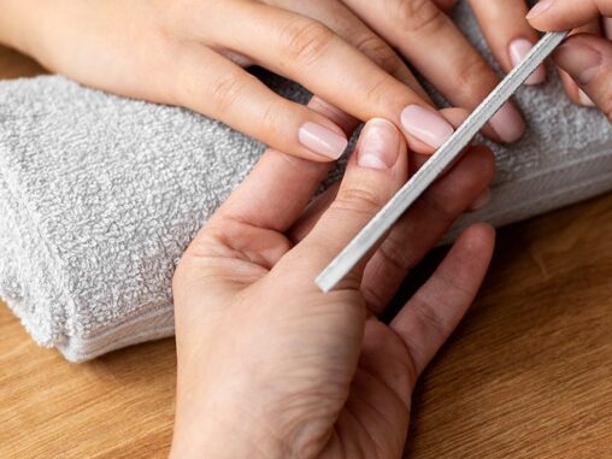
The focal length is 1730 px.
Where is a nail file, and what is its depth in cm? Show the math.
Pixel: (436, 164)
Opposite edges: (321, 287), (564, 31)
Size in pixels = √((564 − 321)² + (287 − 31)²) = 353 px
True size ≈ 11.8 cm
Distance = focal length × true size ÷ size in pixels = 1730 × 11.8 ÷ 353 = 57.8 cm
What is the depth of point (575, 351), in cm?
62.3
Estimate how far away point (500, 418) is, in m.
0.604
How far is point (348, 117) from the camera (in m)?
0.639
